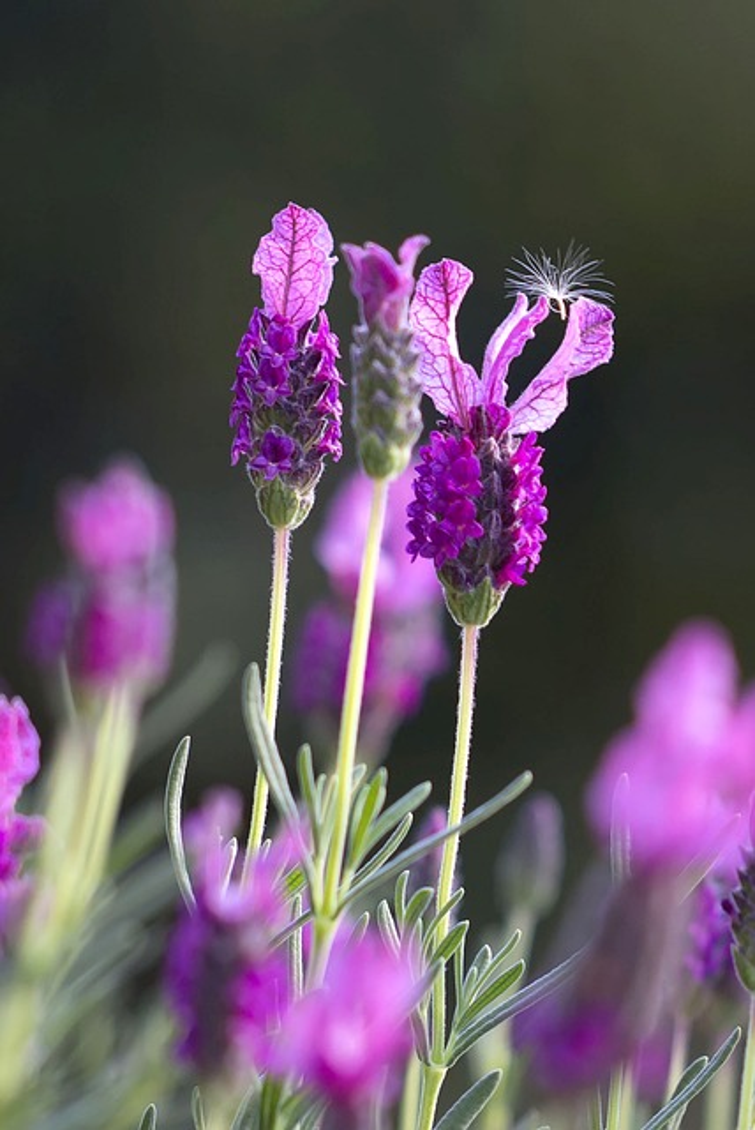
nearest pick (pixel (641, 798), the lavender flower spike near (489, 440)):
pixel (641, 798)
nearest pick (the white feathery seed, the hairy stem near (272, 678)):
the hairy stem
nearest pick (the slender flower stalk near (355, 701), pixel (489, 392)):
the slender flower stalk near (355, 701)
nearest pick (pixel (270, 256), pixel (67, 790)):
pixel (67, 790)
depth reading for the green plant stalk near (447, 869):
0.36 m
